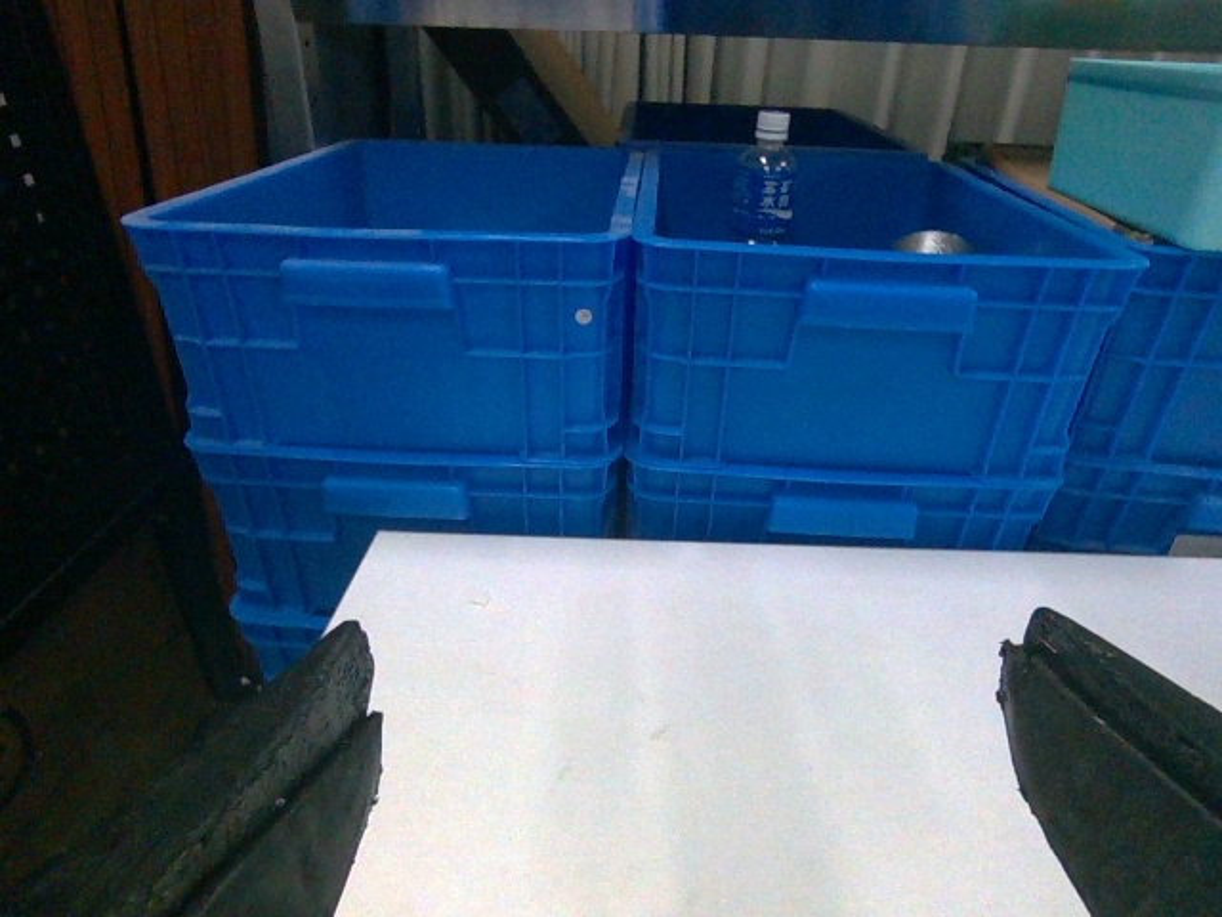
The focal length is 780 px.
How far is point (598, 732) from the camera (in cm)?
40.7
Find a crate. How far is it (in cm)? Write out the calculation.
Pixel: (375, 295)
Endpoints: (156, 288), (624, 305)
Span in the image = √((624 - 156)² + (305 - 288)²) = 468 px
Physical span ≈ 29.8 cm
Depth = focal length · physical span / span in the image = 780 · 29.8 / 468 = 49.7 cm
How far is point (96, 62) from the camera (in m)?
0.757
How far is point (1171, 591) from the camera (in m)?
0.525
